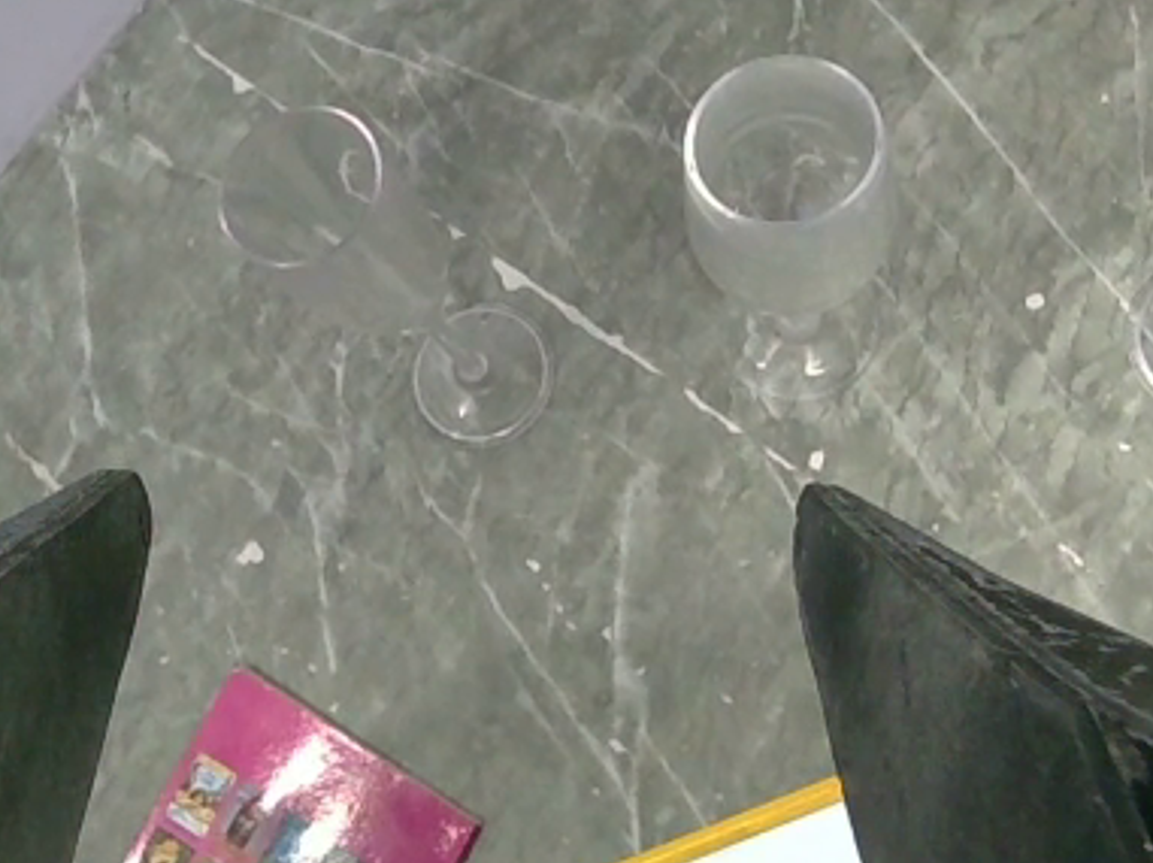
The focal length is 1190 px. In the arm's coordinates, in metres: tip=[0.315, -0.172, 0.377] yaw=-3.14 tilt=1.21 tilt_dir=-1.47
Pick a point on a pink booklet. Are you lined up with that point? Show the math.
Pink booklet: pixel (289, 855)
Spot straight below the gripper: (726, 678)
Offset right in the picture ≈ -0.187 m
Offset up in the picture ≈ -0.073 m
Picture right, in the arm's axes = (cos(yaw), sin(yaw)) = (cos(-3.14), sin(-3.14)) = (-1.000, -0.002)
Picture up, in the arm's axes = (-sin(yaw), cos(yaw)) = (0.002, -1.000)
Move = offset right × picture right + offset up × picture up = -0.187 × (-1.000, -0.002) + (-0.073) × (0.002, -1.000) = (0.187, 0.073) m
Target = tip + move = (0.315, -0.172) + (0.187, 0.073) = (0.502, -0.099) m
Length of the move = √(0.187² + 0.073²) = 0.201 m
Lined up (within 0.02 m)? 0.201 ≥ 0.02, so no
